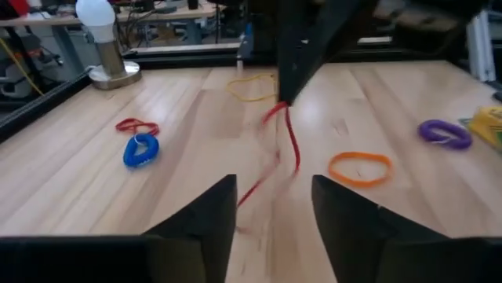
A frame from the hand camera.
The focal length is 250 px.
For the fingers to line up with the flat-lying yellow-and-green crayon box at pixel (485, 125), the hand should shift 25.6 cm to the right.
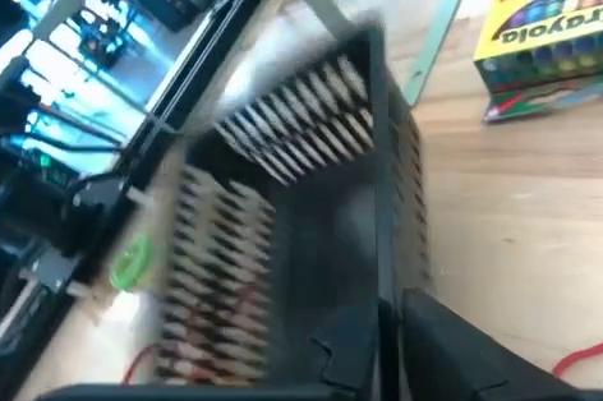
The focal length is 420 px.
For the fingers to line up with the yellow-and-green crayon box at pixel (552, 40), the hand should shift 7.4 cm to the right.
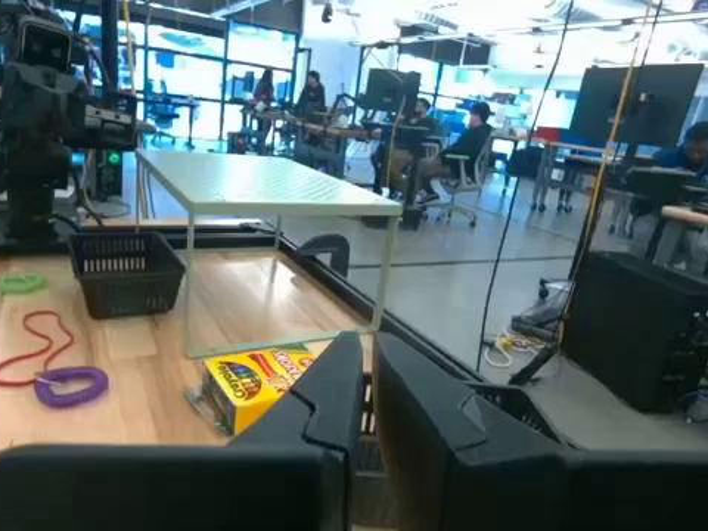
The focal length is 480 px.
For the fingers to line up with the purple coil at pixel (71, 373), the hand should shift 22.9 cm to the left.
